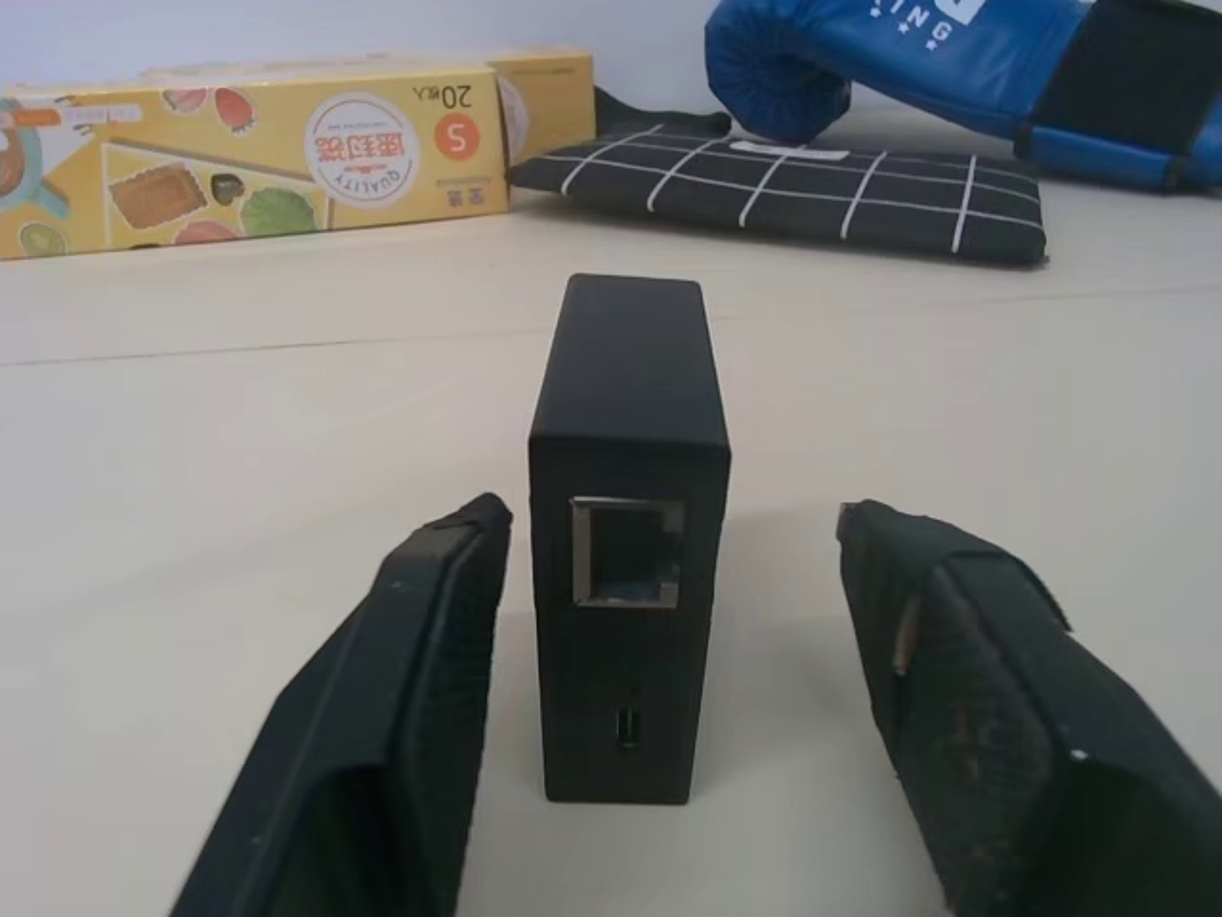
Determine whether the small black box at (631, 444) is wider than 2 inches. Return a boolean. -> false
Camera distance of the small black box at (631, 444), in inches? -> About 2.9 inches.
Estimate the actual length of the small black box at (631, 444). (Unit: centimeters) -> around 7.6 centimeters
